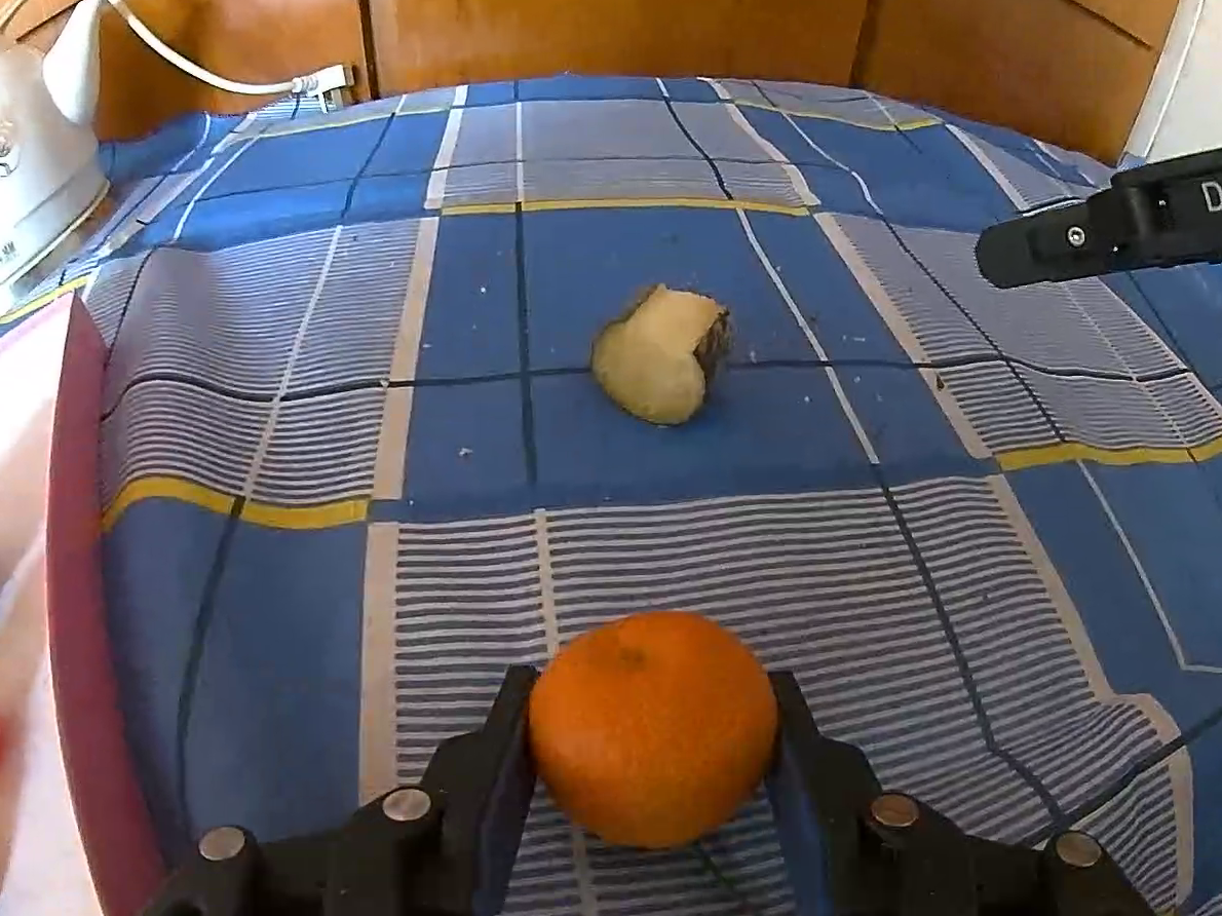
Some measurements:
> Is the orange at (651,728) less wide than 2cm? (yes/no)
no
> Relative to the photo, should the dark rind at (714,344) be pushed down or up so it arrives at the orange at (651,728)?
down
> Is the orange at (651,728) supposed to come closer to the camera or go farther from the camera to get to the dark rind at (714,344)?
farther
